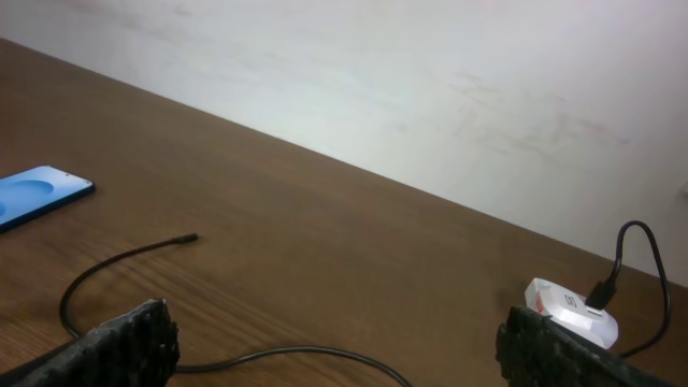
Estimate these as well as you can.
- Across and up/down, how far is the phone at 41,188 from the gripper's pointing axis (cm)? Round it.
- It's 32 centimetres to the left and 8 centimetres down in the gripper's frame.
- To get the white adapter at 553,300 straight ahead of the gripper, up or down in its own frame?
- It's down.
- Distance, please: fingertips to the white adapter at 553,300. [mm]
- Something like 322 millimetres.
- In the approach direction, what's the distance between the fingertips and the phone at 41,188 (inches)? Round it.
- Approx. 10 inches.
